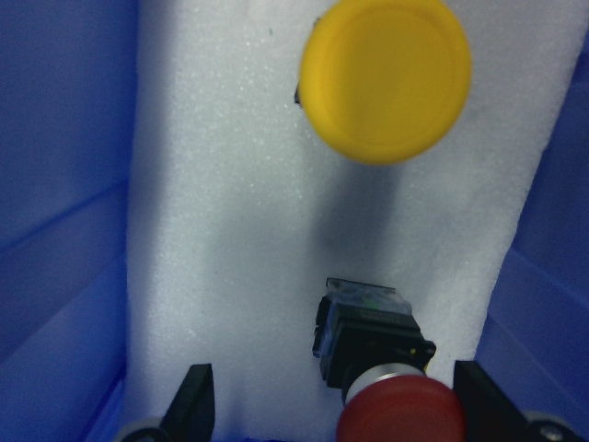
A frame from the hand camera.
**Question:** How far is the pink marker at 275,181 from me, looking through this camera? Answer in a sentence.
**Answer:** I can't tell, because I don't see any pink marker.

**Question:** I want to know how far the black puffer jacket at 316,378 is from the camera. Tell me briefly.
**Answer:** There isn't a black puffer jacket in this view.

**Question:** What's the distance to the cap at 401,416 from the camera position? Tell me briefly.
**Answer:** Its depth is about 11.8 cm.

